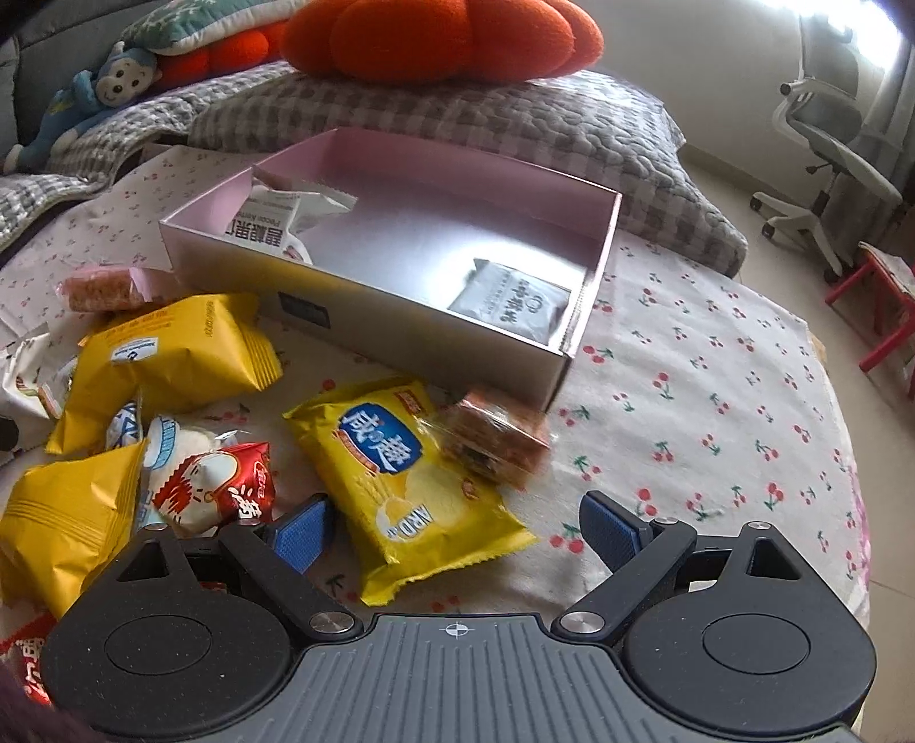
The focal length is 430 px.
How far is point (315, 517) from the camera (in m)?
0.12
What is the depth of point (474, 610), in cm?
13.8
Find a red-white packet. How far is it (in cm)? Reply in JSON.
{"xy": [211, 486], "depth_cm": 12.2}
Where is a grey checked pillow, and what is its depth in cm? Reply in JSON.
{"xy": [457, 119], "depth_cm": 33.1}
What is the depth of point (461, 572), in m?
0.15
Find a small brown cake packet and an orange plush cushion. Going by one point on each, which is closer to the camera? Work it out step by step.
Small brown cake packet: at (491, 440), depth: about 14.8 cm
Orange plush cushion: at (440, 40), depth: about 27.7 cm
Comparison: 14.8 < 27.7
Answer: small brown cake packet
